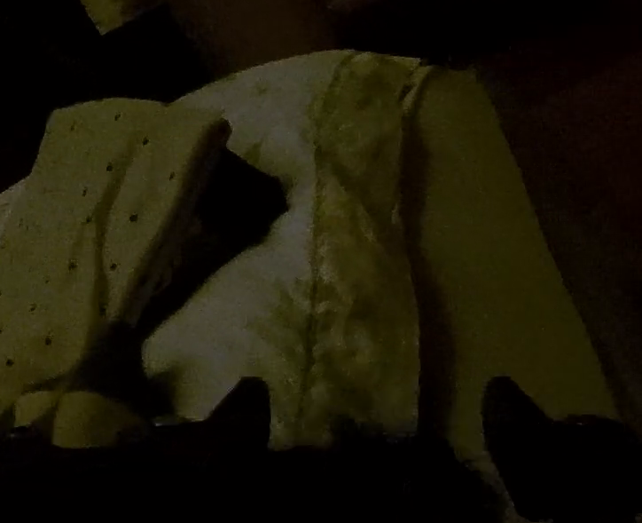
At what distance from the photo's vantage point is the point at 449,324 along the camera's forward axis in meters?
0.34

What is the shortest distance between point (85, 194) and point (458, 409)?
0.23 meters

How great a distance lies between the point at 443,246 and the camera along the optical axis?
0.39 m

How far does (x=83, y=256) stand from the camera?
0.34 metres

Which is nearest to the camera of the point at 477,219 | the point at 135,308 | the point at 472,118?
the point at 135,308

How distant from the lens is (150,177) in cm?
35.0

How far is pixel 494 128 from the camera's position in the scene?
1.560 ft

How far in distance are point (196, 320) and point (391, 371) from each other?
0.10m

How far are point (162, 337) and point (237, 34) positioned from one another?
1.10 m

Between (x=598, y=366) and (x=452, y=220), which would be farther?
(x=452, y=220)

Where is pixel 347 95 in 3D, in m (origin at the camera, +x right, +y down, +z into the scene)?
(0.018, -0.118, 0.464)

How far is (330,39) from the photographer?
1.23 m

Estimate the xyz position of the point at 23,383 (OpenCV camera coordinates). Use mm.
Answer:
(-149, 61, 306)

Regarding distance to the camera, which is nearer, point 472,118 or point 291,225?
point 291,225

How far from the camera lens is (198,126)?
0.35m

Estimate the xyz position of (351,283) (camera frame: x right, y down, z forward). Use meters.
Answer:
(0.015, 0.011, 0.317)

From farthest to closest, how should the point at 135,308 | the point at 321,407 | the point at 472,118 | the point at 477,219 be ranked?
the point at 472,118
the point at 477,219
the point at 135,308
the point at 321,407

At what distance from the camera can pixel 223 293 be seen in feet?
1.06

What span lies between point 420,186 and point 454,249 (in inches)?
2.55

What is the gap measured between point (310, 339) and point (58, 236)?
0.556 ft

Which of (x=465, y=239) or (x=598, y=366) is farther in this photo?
(x=465, y=239)

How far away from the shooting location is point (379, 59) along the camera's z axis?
1.756ft
